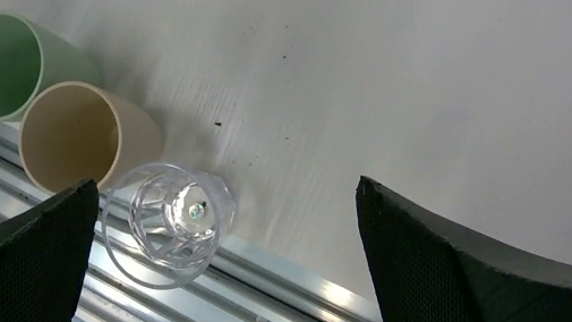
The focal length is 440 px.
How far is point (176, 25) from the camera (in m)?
0.392
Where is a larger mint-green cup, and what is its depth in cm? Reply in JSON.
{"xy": [9, 58], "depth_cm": 35.2}
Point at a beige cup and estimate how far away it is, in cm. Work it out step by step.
Location: (82, 132)
Endpoints: (20, 139), (160, 132)
Size in the image = √((160 − 20)² + (139 − 132)²) = 140 px
Real size ≈ 10.8 cm
Depth = focal length × real size / size in the image = 440 × 10.8 / 140 = 33.9 cm
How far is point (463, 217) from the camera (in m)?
0.331
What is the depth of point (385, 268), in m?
0.118
